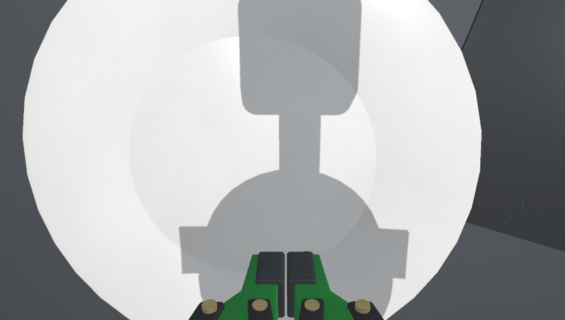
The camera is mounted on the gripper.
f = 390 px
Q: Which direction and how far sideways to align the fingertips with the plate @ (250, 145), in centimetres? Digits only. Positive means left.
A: +2.1
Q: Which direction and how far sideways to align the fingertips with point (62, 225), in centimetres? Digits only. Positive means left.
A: +13.7
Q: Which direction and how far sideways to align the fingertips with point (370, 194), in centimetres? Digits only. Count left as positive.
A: -5.3
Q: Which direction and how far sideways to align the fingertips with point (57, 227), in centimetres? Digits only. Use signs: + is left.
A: +14.0
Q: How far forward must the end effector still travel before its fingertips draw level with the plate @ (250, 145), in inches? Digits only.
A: 4.0
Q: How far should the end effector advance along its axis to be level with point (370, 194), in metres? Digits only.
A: 0.097
